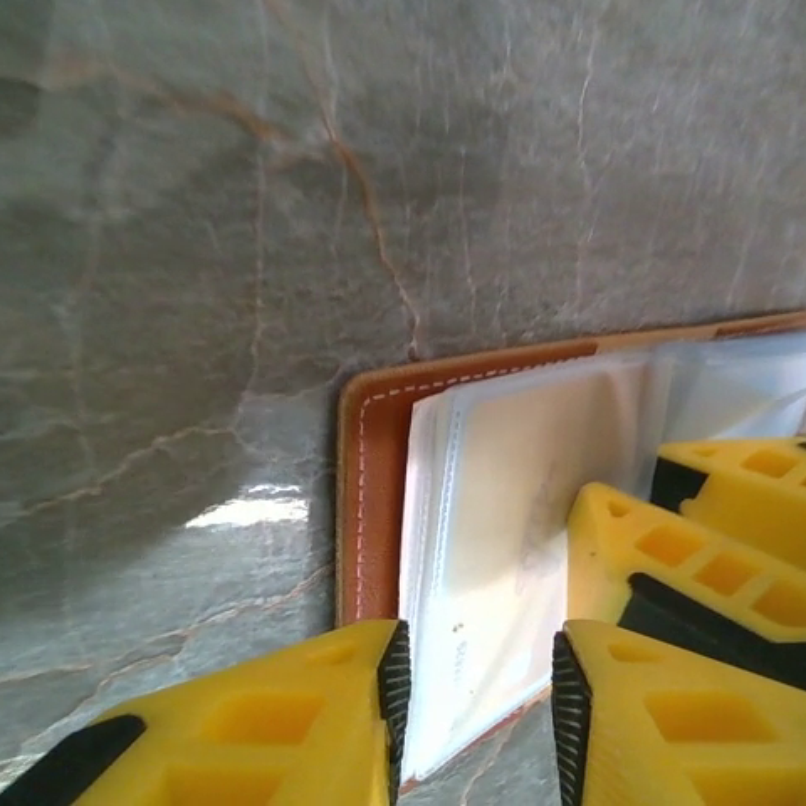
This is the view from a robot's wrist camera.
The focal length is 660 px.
**from the fingertips, is the card holder at [371, 487] under 6 cm away**
yes

